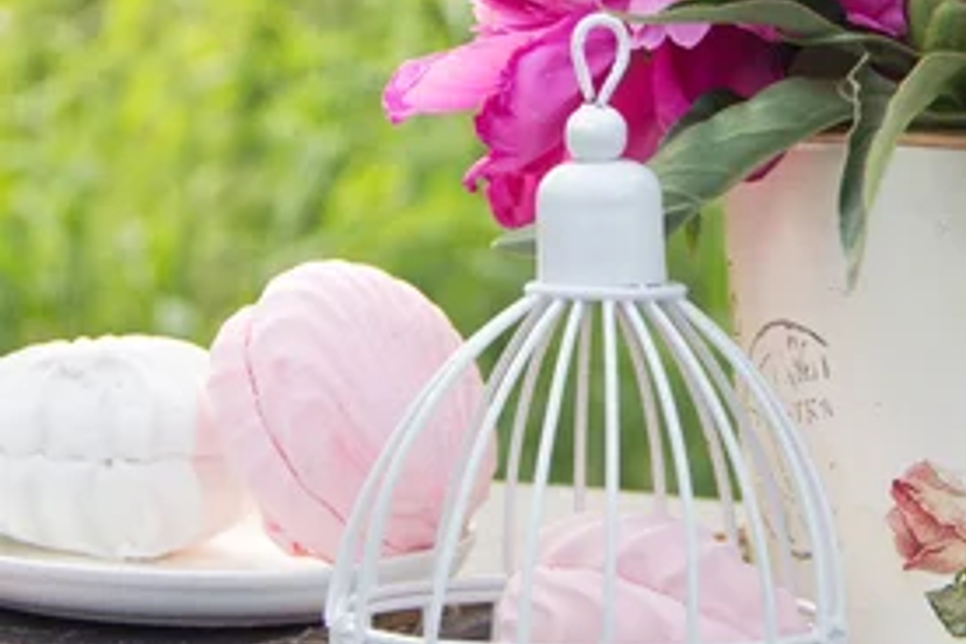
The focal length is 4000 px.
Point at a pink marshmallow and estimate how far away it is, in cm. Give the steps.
Pixel: (337, 404)
Edges: (306, 264), (393, 554)
Apparent size = √((393 - 306)² + (554 - 264)²) = 303 px
Real size ≈ 4.7 cm
Distance from the camera = focal length × real size / apparent size = 4000 × 4.7 / 303 = 62.0 cm
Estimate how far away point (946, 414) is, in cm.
60.5
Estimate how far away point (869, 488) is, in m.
0.614
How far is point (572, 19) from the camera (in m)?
0.612
